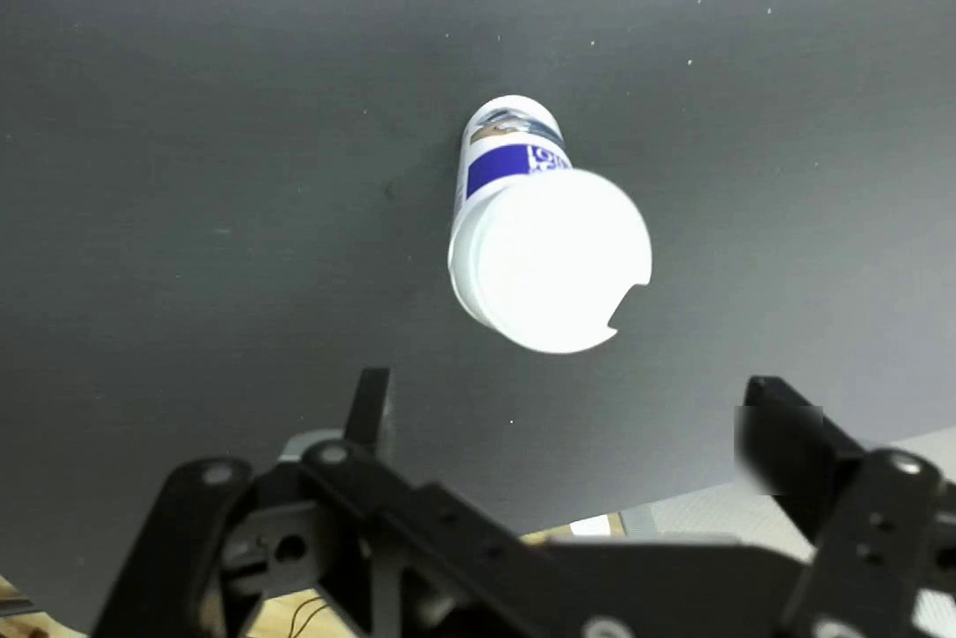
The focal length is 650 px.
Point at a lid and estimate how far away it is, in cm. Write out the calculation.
Position in the image: (565, 258)
Opposite edges: (562, 170), (562, 353)
Apparent span = 353 - 170 = 183 px
True span ~ 5.9 cm
Depth = focal length * true span / apparent span = 650 * 5.9 / 183 = 21.0 cm
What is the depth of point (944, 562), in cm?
11.5
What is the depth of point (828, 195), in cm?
41.2
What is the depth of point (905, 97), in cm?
38.0
